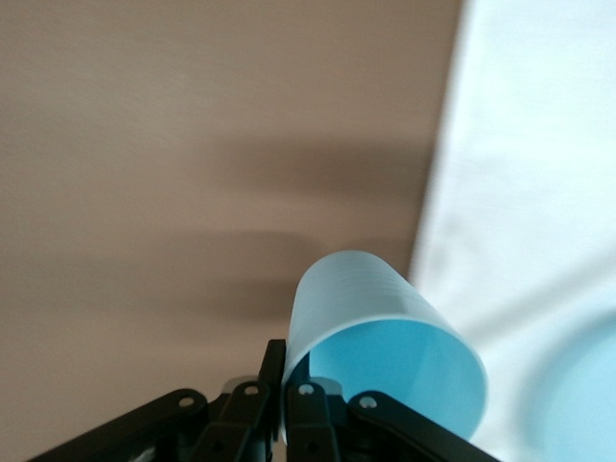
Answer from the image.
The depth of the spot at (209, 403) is 12 cm.
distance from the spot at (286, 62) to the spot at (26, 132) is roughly 15 cm
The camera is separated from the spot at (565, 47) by 23 cm.
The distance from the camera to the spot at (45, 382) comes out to 25 cm.
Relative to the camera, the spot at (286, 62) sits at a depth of 21 cm.
